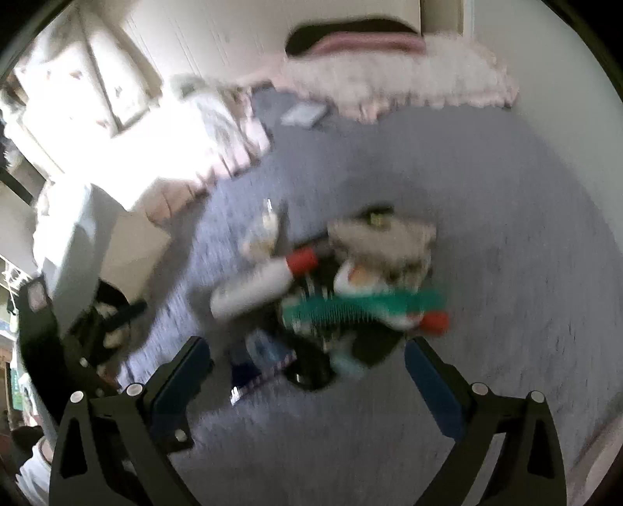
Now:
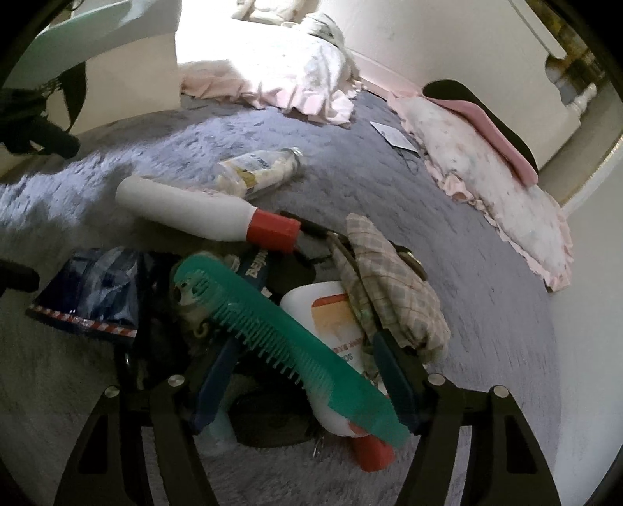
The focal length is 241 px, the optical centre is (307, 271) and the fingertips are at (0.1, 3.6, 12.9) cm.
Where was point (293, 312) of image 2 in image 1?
[343, 290]
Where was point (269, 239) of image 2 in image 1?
[305, 269]
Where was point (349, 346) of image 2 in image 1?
[378, 284]
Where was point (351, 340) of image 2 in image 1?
[377, 280]
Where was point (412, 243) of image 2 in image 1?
[376, 189]
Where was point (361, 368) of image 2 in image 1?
[392, 289]
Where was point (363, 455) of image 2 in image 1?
[430, 328]
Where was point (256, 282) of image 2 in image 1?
[317, 292]
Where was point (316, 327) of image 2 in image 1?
[358, 288]
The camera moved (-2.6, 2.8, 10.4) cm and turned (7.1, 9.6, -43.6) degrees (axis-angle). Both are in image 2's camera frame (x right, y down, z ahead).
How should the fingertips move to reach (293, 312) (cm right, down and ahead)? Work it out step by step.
In image 1: (343, 290)
Lens distortion: small
Without the rotation = (343, 290) rotated by (-7.1, -9.6, 43.6) degrees = (272, 323)
Disparity in x = 272 − 293 = -21 px
Pixels from centre = 272 − 307 = -35 px
Depth = (focal length × move right − pixels from centre × move ahead) / disparity = (241 × (-2.6) − (-35) × 10.4) / (-21) = (-626.6 − (-364)) / (-21) = -262.6 / (-21) = 12.5 cm
Right of the camera = (x − centre x) × depth / focal length = (293 − 307) × 12.5 / 241 = -0.7 cm
Down from the camera = (y − centre y) × depth / focal length = (312 − 271) × 12.5 / 241 = 2.1 cm
From the fingertips = (right, down, depth) − fingertips = (-0.7, 2.1, 12.5) − (0.1, 3.6, 12.9) = (-0.8, -1.5, -0.4) cm
Between the fingers? maybe
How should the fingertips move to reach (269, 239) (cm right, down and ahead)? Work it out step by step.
In image 1: (305, 269)
Lens distortion: small
Without the rotation = (305, 269) rotated by (-7.1, -9.6, 43.6) degrees = (259, 281)
Disparity in y = 281 − 239 = 42 px
Pixels from centre = 281 − 271 = 10 px
Depth = (focal length × move down − pixels from centre × move ahead) / disparity = (241 × 2.8 − 10 × 10.4) / 42 = (674.8 − 104) / 42 = 570.8 / 42 = 13.6 cm
Right of the camera = (x − centre x) × depth / focal length = (269 − 307) × 13.6 / 241 = -2.1 cm
Down from the camera = (y − centre y) × depth / focal length = (239 − 271) × 13.6 / 241 = -1.8 cm
From the fingertips = (right, down, depth) − fingertips = (-2.1, -1.8, 13.6) − (0.1, 3.6, 12.9) = (-2.2, -5.4, 0.7) cm
Between the fingers? no
